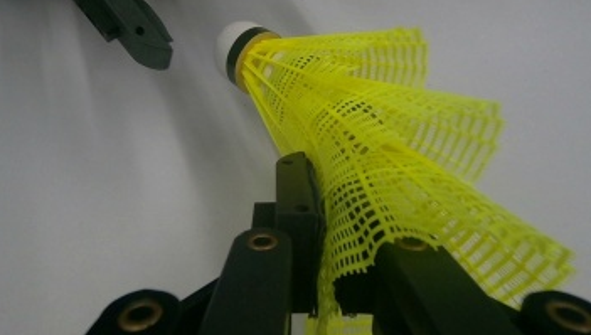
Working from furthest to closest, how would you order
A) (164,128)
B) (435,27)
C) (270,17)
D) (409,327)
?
(435,27), (270,17), (164,128), (409,327)

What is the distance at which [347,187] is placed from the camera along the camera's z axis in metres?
0.079

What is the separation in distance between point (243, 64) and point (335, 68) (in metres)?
0.037

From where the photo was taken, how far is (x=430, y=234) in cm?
7.2

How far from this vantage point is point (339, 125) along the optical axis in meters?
0.088

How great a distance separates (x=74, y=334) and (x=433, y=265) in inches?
4.84

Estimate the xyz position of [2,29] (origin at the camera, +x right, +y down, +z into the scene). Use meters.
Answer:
(-0.162, -0.076, 0.195)

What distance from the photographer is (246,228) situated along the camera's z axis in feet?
0.504

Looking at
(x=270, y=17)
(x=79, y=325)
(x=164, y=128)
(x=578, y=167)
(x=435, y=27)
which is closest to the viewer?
(x=79, y=325)

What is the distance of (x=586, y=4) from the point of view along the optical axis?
0.309 metres

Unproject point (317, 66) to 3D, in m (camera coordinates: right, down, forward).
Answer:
(0.006, -0.029, 0.104)

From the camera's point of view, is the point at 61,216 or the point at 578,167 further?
the point at 578,167

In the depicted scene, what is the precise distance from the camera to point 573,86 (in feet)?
0.798

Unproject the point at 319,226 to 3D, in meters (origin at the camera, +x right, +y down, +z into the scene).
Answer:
(0.005, 0.012, 0.075)

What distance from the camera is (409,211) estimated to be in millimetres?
76

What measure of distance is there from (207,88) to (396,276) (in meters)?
0.158

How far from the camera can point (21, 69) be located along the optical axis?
0.595ft

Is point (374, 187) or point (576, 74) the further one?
point (576, 74)

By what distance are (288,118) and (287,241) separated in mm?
41

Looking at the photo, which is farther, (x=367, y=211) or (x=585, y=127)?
(x=585, y=127)

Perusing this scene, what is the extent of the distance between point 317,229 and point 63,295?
10.9 centimetres

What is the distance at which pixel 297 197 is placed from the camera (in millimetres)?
78
